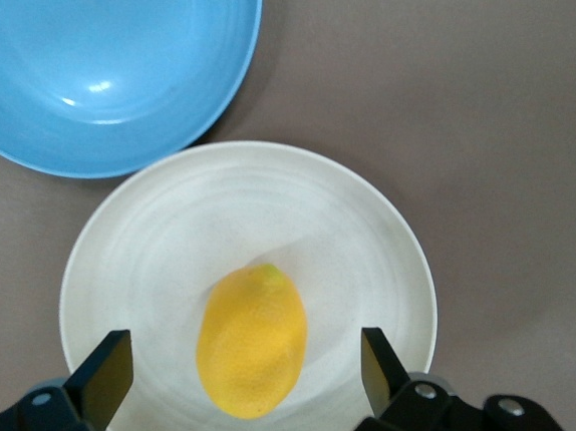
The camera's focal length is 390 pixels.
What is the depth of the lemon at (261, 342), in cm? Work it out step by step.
Physical size ≈ 5.8 cm
Edge pixels: (200, 328), (304, 352)
Size in the image = √((304 - 200)² + (352 - 328)²) = 107 px
Distance = focal length · physical size / size in the image = 390 · 5.8 / 107 = 21.1 cm
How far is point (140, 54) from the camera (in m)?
0.23
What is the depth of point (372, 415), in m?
0.24
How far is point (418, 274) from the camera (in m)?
0.22
